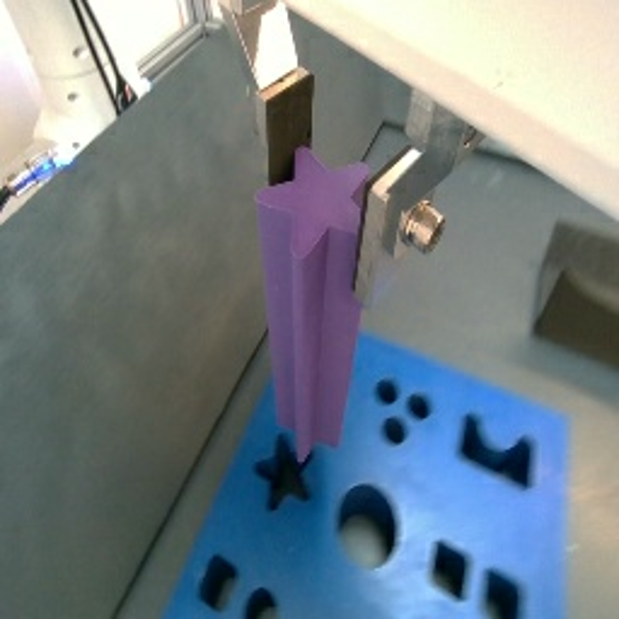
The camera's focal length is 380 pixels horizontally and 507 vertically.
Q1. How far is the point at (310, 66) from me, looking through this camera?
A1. approximately 49.7 centimetres

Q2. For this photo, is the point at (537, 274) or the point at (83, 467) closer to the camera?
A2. the point at (83, 467)

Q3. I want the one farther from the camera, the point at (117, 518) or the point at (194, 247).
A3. the point at (194, 247)

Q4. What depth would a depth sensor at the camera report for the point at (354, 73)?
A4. approximately 55.6 centimetres

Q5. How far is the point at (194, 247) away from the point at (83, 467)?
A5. approximately 16.9 centimetres

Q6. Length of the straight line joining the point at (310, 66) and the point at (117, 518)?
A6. approximately 44.5 centimetres

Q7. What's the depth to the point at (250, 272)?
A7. approximately 40.1 centimetres

